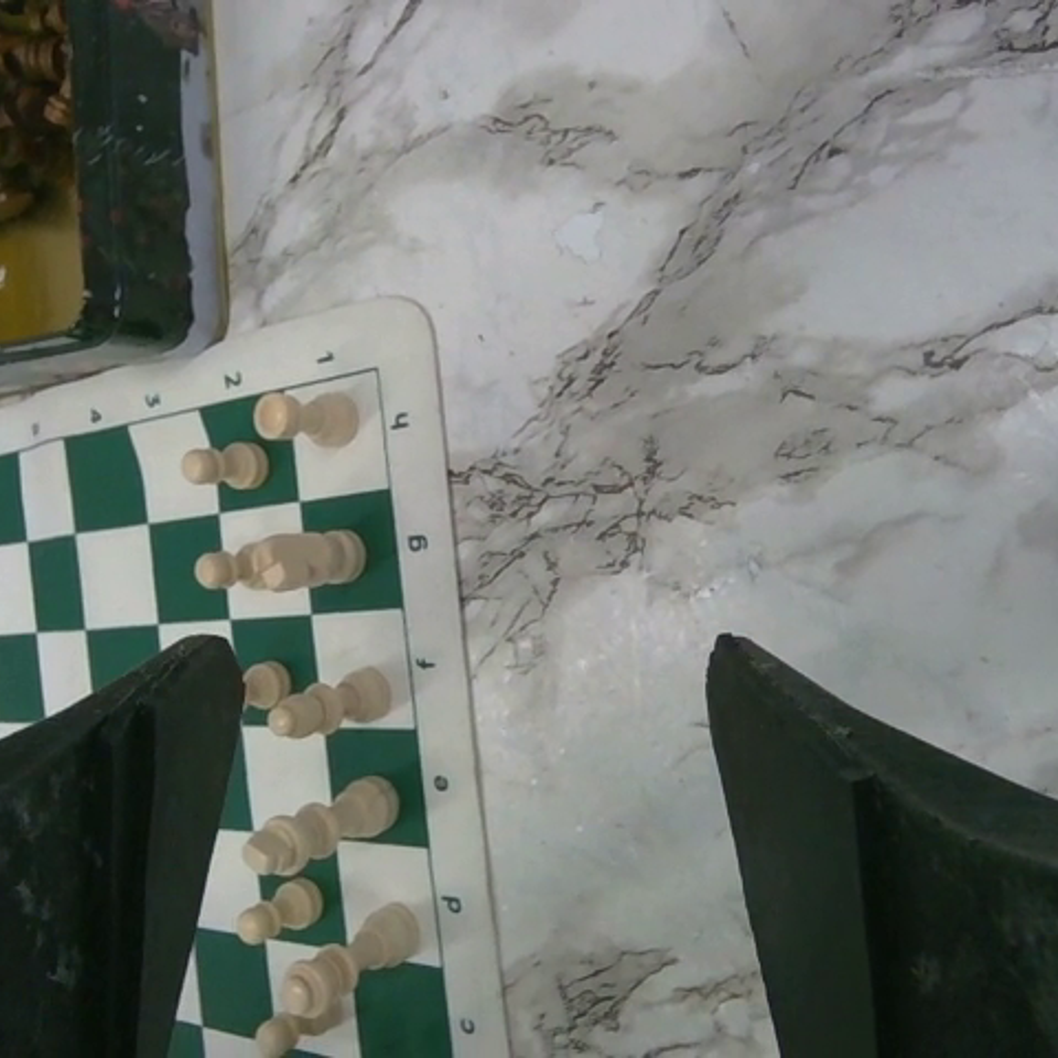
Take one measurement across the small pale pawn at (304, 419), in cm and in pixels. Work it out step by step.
Actual size ≈ 3.3 cm
Endpoints: (254, 419), (358, 419)
Size in pixels = 358 − 254 = 104 px
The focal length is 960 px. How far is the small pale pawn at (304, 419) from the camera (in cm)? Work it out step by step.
Depth = focal length × actual size ÷ size in pixels = 960 × 3.3 ÷ 104 = 30.5 cm
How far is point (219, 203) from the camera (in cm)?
32.7
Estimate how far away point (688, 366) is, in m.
0.248
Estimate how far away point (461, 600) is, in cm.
28.5
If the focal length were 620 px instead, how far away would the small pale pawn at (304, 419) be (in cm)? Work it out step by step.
Depth = focal length × actual size ÷ size in pixels = 620 × 3.3 ÷ 104 = 19.7 cm
